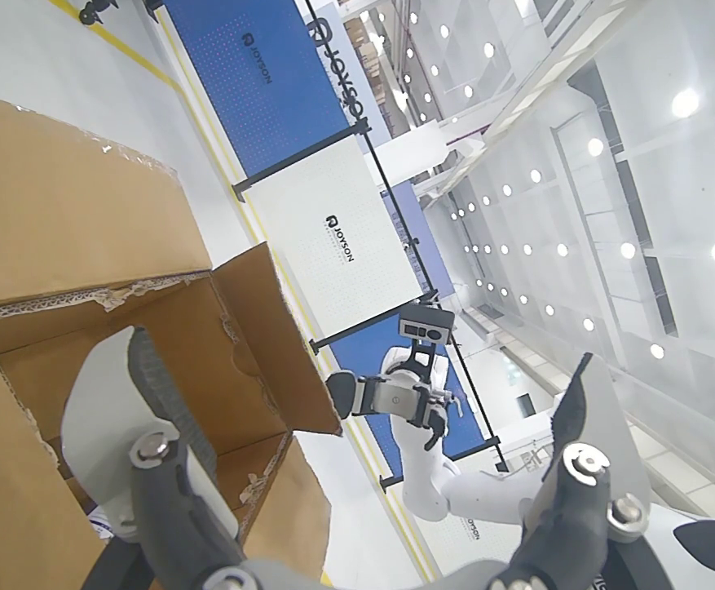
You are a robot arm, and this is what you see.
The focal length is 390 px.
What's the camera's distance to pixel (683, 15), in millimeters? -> Roughly 3654 mm.
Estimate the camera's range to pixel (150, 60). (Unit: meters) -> Roughly 2.76 m.
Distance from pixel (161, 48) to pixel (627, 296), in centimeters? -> Roughly 603 cm.
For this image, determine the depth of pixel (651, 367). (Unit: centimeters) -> Roughly 524 cm.
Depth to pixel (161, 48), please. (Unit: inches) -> Roughly 121 in.
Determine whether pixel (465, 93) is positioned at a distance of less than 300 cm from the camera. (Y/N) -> N.
